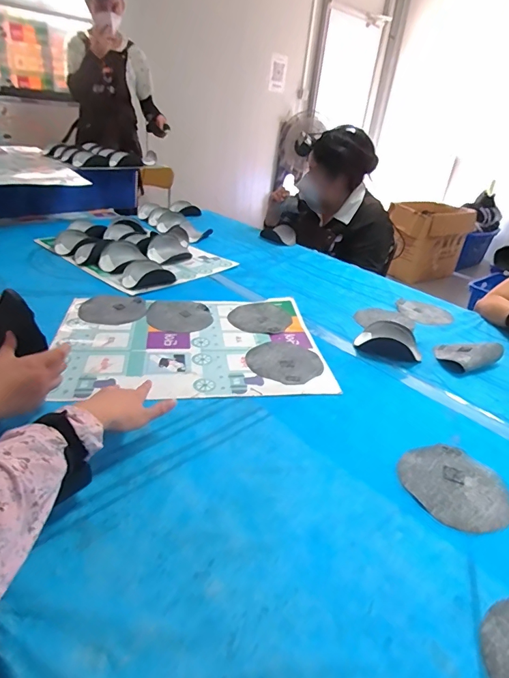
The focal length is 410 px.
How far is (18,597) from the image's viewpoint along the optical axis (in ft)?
1.316

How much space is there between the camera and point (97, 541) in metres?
0.464

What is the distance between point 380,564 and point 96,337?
0.656 meters

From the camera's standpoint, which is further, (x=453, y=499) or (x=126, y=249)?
(x=126, y=249)

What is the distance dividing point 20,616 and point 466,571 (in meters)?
0.469

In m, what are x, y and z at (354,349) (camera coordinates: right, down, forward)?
(0.217, 0.023, 0.898)

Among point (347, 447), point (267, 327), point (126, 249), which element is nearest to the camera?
point (347, 447)

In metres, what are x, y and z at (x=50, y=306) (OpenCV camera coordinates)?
(-0.495, -0.079, 1.004)

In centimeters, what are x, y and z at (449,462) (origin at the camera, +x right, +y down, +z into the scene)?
(28.7, 18.2, 60.9)

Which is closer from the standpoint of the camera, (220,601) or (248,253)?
(220,601)

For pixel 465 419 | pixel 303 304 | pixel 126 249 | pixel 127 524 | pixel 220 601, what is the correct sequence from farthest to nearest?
pixel 126 249
pixel 303 304
pixel 465 419
pixel 127 524
pixel 220 601

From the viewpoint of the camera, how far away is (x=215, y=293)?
1101 mm

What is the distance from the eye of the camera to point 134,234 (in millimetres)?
1404

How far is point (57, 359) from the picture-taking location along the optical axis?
61.2cm

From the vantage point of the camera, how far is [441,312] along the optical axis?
3.607ft

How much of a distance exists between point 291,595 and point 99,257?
104.2 cm

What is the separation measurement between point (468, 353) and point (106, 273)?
0.962 metres

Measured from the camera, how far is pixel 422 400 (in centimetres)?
75.2

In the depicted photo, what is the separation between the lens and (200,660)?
37.5cm

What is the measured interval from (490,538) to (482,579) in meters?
0.063

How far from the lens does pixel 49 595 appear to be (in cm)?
40.8

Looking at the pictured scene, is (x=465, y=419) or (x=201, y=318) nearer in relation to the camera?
(x=465, y=419)

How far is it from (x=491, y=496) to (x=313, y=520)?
25.7 cm
